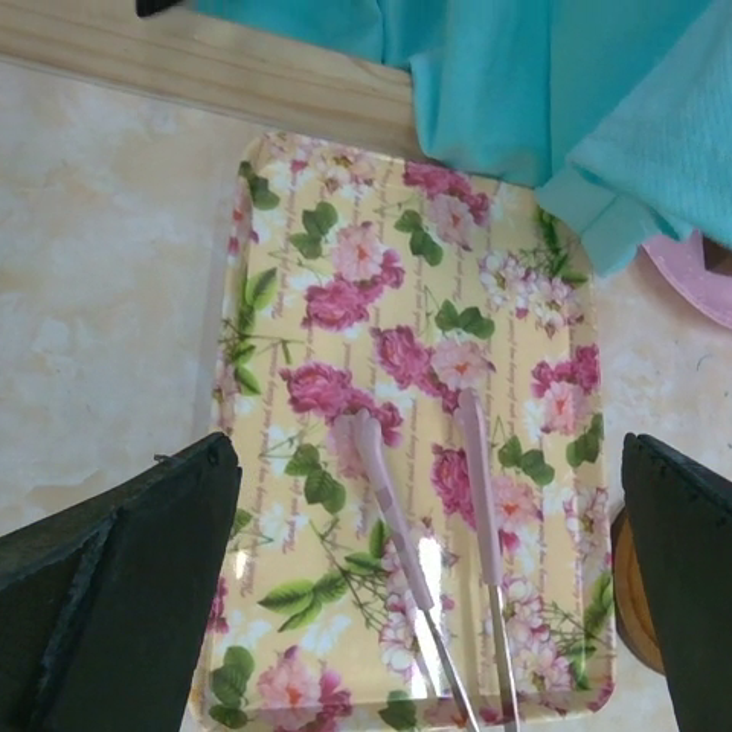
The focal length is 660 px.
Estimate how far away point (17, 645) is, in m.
0.07
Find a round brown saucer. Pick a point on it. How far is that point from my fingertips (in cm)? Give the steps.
Where the fingertips would meet: pixel (428, 451), depth ≈ 14.9 cm
Round brown saucer: pixel (635, 629), depth ≈ 35.9 cm
Ahead = object depth − fingertip depth = 35.9 − 14.9 = 21.0 cm
Right of the fingertips ≈ 11.3 cm
Down from the fingertips ≈ 12.5 cm
Distance = √(ahead² + right² + down²) = √(21.0² + 11.3² + 12.5²) = 26.9 cm
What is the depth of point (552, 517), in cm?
36.6
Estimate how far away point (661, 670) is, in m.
0.36
